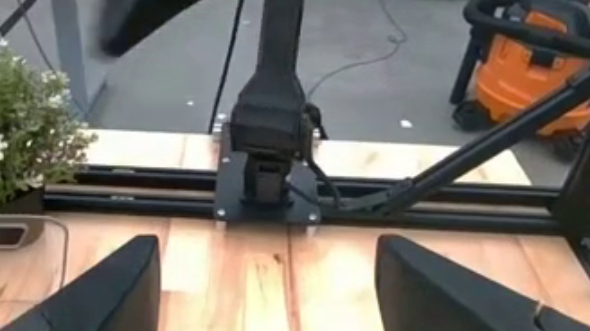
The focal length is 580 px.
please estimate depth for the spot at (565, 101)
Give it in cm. 63.3 cm
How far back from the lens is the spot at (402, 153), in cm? 85.4 cm
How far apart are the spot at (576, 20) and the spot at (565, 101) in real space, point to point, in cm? 187.2 cm
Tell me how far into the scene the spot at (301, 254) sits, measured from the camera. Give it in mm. 672 mm
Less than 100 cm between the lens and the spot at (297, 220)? yes
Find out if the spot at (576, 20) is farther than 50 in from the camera yes
